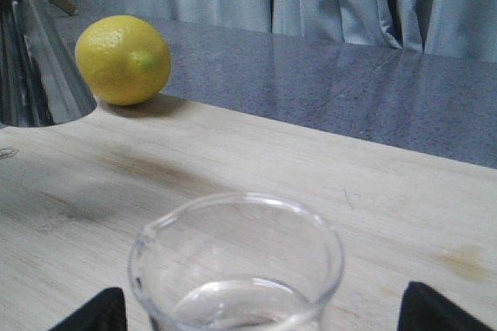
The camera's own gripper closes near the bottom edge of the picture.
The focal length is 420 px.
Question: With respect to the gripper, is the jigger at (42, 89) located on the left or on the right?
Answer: The lateral correction needed for the jigger at (42, 89) is to the left.

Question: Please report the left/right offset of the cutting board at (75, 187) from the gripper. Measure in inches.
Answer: The side offset from the fingertips to the cutting board at (75, 187) works out to 4.1 inches left.

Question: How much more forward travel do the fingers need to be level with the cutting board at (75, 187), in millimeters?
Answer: Measured along the approach axis, the fingertips are short of the cutting board at (75, 187) by 124 millimeters.

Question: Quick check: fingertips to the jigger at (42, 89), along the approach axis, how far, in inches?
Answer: Along where the gripper points, the separation between its tips and the jigger at (42, 89) is 3.6 inches.

